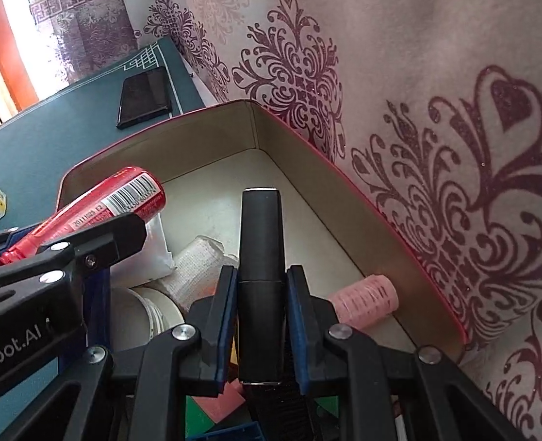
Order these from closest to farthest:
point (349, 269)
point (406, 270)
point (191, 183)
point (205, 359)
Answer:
point (205, 359), point (406, 270), point (349, 269), point (191, 183)

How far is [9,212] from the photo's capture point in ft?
0.868

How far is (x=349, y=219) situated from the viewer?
181 millimetres

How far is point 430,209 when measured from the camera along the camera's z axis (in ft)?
0.328

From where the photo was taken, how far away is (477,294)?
8.9cm

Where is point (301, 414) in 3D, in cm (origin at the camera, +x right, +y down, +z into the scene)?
(1.4, 8.7, 11.3)

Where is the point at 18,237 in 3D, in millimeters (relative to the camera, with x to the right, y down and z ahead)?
(-116, 10, 101)

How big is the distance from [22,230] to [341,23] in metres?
0.176

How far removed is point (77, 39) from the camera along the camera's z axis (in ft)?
1.403

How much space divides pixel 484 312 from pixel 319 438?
8.8 cm

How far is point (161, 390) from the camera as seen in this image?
58mm

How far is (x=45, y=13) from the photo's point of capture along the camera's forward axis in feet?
1.158

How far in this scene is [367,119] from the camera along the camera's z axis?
0.113 meters

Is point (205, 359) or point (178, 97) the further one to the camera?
point (178, 97)

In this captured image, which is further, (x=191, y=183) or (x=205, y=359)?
(x=191, y=183)

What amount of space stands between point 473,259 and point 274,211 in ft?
0.271

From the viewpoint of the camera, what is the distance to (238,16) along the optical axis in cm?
18.2

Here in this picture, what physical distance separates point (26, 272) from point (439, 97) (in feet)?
0.419

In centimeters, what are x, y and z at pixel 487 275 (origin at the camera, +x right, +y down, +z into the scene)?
(7.2, 1.9, 7.9)

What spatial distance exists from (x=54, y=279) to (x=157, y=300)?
9.6 centimetres

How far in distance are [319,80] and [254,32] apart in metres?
0.065

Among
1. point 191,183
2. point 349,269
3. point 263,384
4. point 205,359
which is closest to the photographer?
point 205,359

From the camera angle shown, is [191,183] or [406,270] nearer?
[406,270]
